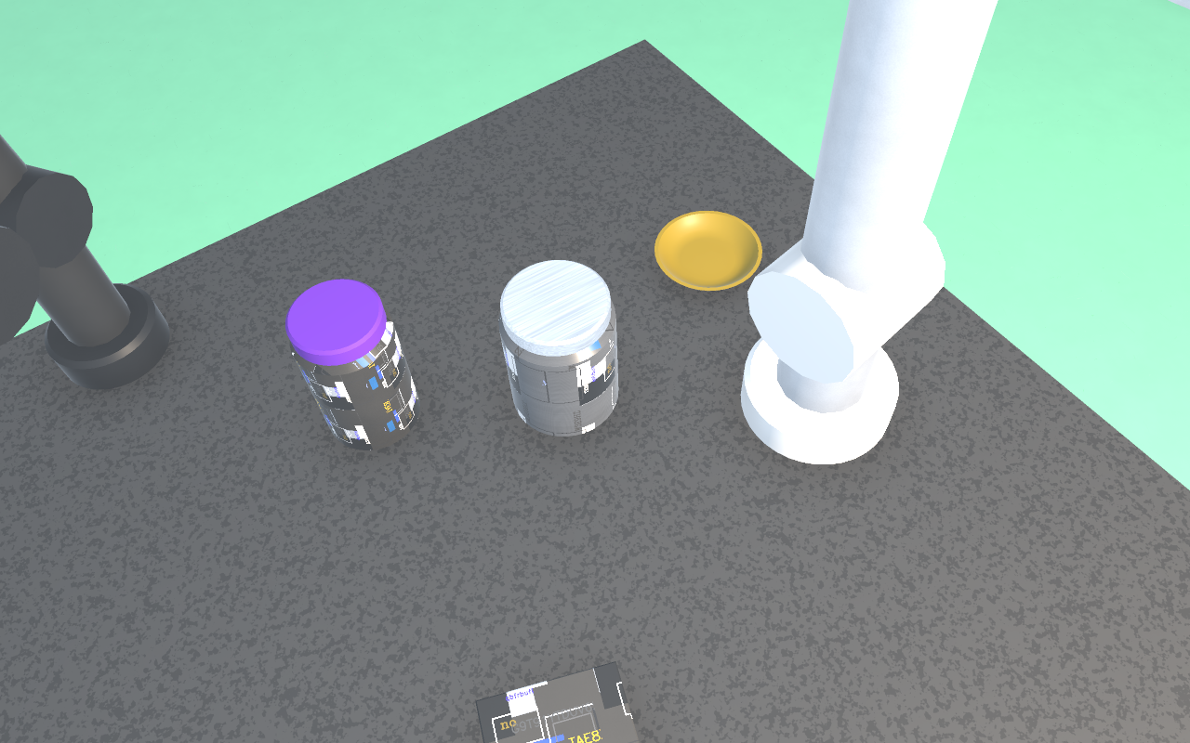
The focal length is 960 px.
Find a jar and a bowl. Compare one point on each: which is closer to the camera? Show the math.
Jar: at (560, 346), depth ≈ 59.7 cm
Bowl: at (707, 250), depth ≈ 77.6 cm
Comparison: 59.7 < 77.6
Answer: jar
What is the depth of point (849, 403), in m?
0.64
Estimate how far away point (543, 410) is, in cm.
65.5
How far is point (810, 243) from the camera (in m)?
0.54
